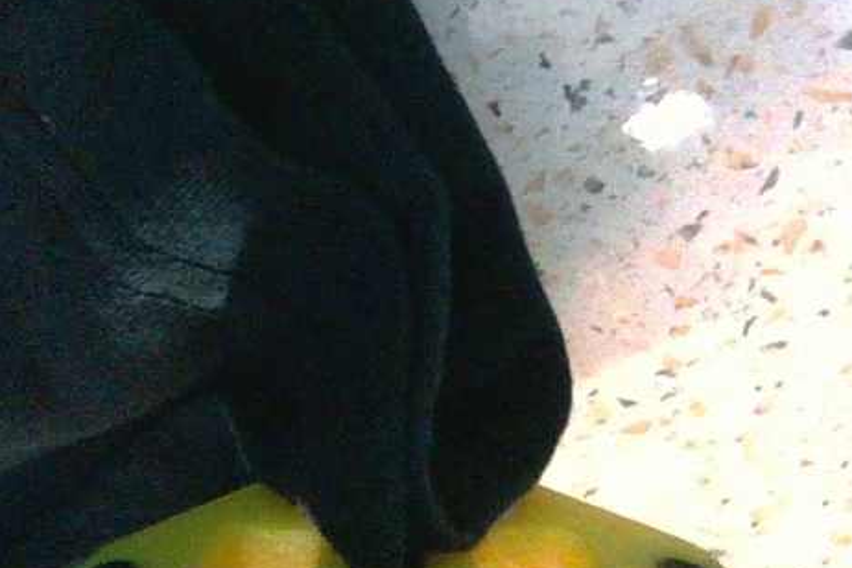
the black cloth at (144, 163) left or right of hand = left
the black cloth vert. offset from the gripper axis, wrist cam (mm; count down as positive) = -43
